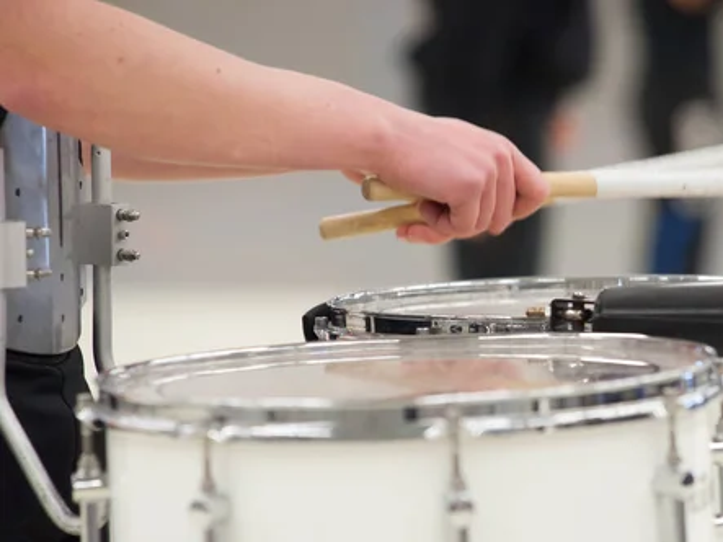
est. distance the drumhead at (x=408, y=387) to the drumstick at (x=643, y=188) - 414 mm
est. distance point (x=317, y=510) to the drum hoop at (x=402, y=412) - 68 mm
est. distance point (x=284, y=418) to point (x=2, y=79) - 326 mm
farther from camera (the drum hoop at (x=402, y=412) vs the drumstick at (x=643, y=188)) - The drumstick
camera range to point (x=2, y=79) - 1141 mm
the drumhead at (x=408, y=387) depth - 1056 mm
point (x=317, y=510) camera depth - 970 mm
